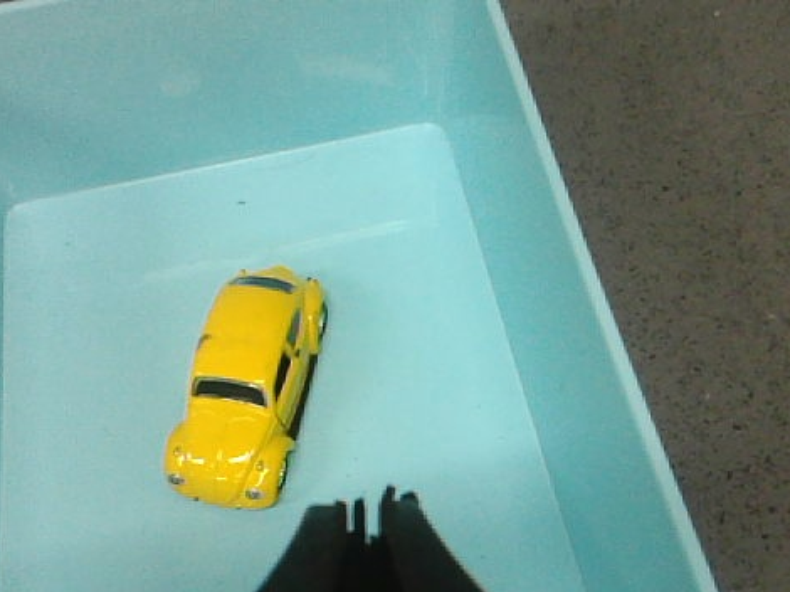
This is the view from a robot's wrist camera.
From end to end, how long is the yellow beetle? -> 0.099 meters
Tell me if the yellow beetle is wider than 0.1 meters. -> no
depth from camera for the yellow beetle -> 0.310 meters
